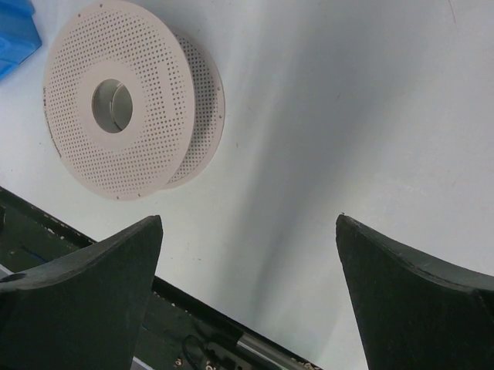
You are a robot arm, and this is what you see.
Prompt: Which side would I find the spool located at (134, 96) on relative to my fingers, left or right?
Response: Hmm, left.

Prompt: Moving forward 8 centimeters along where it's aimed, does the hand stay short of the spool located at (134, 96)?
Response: yes

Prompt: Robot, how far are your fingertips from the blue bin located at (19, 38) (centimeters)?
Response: Around 42.1 centimeters to the blue bin.

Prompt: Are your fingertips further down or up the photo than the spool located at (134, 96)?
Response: The fingertips are further down in the photo.

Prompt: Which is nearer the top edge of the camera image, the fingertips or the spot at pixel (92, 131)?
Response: The spot at pixel (92, 131) is closer to the top edge than the fingertips.

